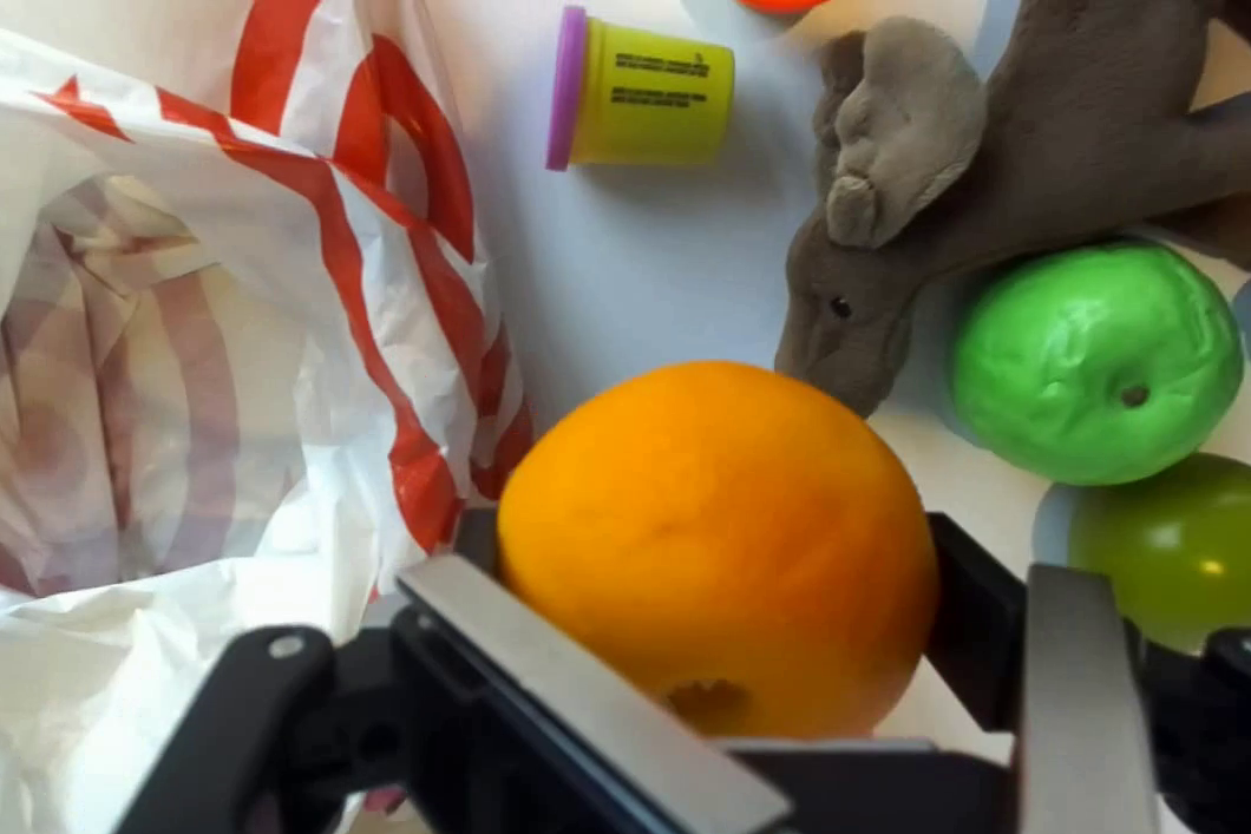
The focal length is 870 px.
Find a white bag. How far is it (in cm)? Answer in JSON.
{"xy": [146, 337], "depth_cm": 35.0}
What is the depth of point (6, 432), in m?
0.357
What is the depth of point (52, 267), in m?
0.331
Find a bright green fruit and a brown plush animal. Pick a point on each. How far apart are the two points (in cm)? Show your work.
Bright green fruit: pixel (1096, 355), depth ≈ 25.8 cm
Brown plush animal: pixel (1096, 157), depth ≈ 24.8 cm
Offset in the image plane ≈ 5.6 cm
Depth offset = 25.8 - 24.8 = 1.0 cm
Straight-line distance = √(offset in the image plane² + depth offset²) = √(5.6² + 1.0²) = 5.7 cm
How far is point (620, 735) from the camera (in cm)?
8.4
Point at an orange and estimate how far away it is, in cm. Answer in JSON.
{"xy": [713, 534], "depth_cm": 12.0}
